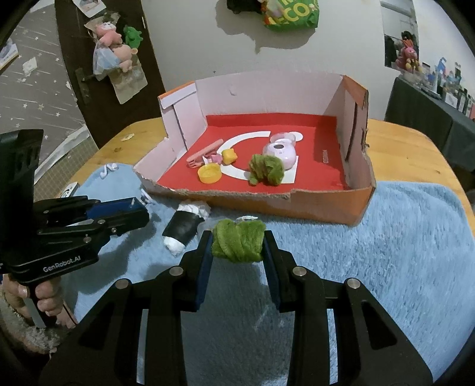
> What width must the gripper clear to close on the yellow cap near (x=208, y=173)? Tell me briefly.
Measured across, the yellow cap near (x=208, y=173) comes to 0.030 m.
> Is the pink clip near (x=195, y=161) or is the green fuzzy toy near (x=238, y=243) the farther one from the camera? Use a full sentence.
As for the pink clip near (x=195, y=161) and the green fuzzy toy near (x=238, y=243), the farther away is the pink clip.
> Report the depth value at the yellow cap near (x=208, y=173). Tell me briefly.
The depth of the yellow cap near (x=208, y=173) is 0.233 m.
